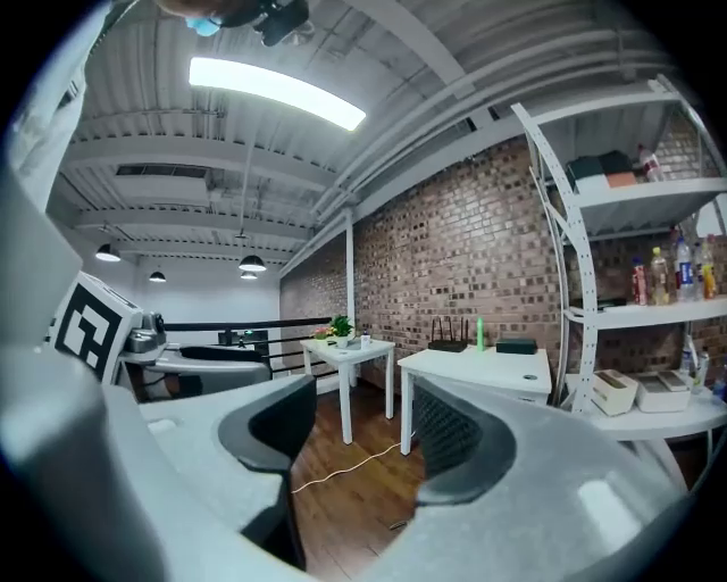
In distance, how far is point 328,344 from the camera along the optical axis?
146.2 cm

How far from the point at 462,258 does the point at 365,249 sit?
130.3 centimetres

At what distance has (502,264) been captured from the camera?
1.015m

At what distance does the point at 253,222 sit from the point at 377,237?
260.8 centimetres

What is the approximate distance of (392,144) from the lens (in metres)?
1.459

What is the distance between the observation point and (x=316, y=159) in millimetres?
1791

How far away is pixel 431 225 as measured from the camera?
1476 millimetres

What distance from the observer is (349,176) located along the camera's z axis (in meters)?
2.146

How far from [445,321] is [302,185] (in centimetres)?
221.4

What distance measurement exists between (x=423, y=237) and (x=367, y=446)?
1.853 metres

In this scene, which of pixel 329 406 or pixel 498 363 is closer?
pixel 498 363

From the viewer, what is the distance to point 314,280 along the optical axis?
363.2 cm

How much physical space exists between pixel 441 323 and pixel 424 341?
25.3cm

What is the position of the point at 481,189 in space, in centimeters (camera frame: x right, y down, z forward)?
(91.8, -82.5, 109.7)

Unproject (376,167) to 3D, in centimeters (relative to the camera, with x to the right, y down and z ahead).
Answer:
(11.0, -130.7, 156.0)

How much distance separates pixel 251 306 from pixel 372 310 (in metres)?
4.690

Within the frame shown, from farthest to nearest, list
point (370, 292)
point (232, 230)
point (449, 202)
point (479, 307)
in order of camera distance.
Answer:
point (232, 230) > point (370, 292) > point (449, 202) > point (479, 307)

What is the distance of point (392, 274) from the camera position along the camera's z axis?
185.9 centimetres

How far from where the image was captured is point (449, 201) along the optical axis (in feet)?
4.338

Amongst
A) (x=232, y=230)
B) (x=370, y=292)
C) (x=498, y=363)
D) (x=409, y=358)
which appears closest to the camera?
(x=498, y=363)

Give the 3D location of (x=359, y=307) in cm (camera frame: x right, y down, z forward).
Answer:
(-8.8, 20.4, 231.2)

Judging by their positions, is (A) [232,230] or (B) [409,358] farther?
(A) [232,230]

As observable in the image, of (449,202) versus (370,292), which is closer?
(449,202)
